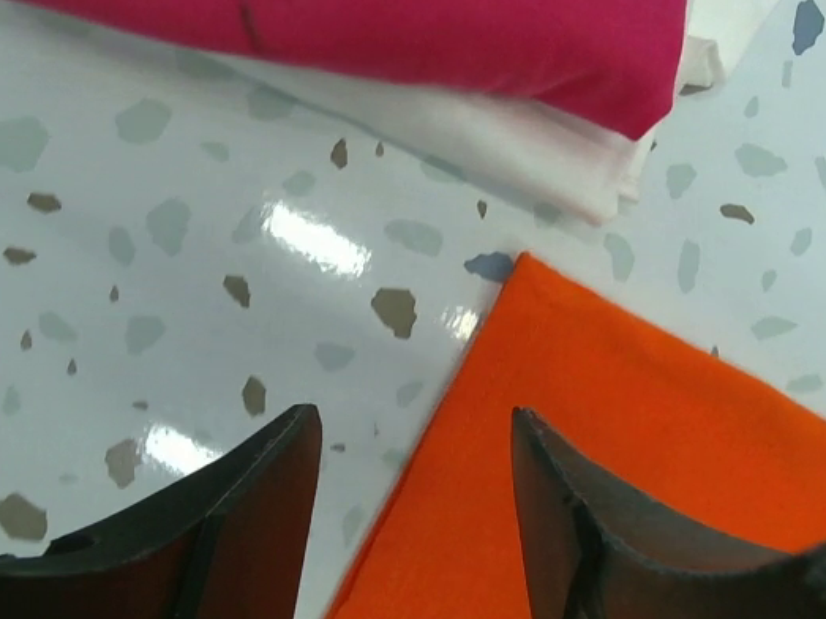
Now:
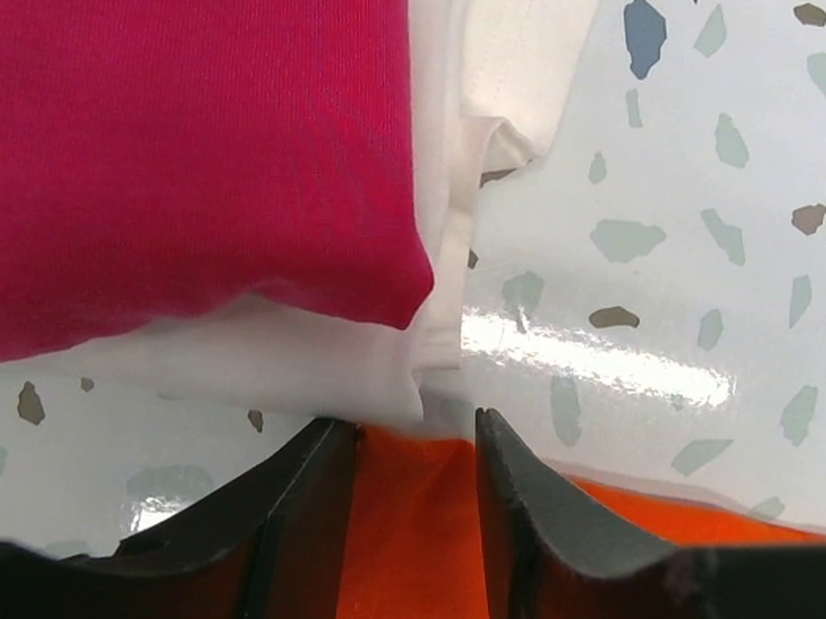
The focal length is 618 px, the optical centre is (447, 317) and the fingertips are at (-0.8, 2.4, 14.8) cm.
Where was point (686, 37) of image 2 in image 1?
out of view
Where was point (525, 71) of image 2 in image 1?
[725, 24]
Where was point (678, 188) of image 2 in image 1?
[803, 137]
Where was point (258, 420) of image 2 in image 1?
[482, 209]
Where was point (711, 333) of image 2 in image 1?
[801, 244]
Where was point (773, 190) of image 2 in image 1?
out of view
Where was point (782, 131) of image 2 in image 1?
out of view
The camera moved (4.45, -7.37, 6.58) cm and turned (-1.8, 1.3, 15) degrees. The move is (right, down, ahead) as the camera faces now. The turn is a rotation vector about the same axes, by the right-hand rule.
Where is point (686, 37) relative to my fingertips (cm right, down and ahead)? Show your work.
Same point in image 1: out of view, so can't triangulate
Estimated depth ≈ 16.9 cm
Right of the camera ≈ 6.6 cm
Down from the camera ≈ -7.8 cm
Offset = (right, down, depth) − fingertips = (6.6, -7.8, 16.9) − (-0.8, 2.4, 14.8) = (7.4, -10.2, 2.1) cm
Between the fingers? no
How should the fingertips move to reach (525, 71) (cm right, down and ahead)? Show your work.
Same point in image 1: (725, 24)
Lens distortion: small
With the camera's turn undone = (725, 24) rotated by (1.8, -1.3, -15) degrees = (625, -59)
Shift in y = -59 − 71 = -130 px
Pixels from centre = -59 − 317 = -376 px
Depth = (focal length × move down − pixels from centre × move ahead) ÷ shift = (618 × (-7.37) − (-376) × 6.58) ÷ (-130) = (-4554.66 − (-2474.08)) ÷ (-130) = -2080.58 ÷ (-130) = 16.0 cm
Right of the camera = (x − centre x) × depth ÷ focal length = (525 − 447) × 16.0 ÷ 618 = 2.0 cm
Down from the camera = (y − centre y) × depth ÷ focal length = (71 − 317) × 16.0 ÷ 618 = -6.4 cm
Offset = (right, down, depth) − fingertips = (2.0, -6.4, 16.0) − (-0.8, 2.4, 14.8) = (2.8, -8.8, 1.2) cm
Between the fingers? no
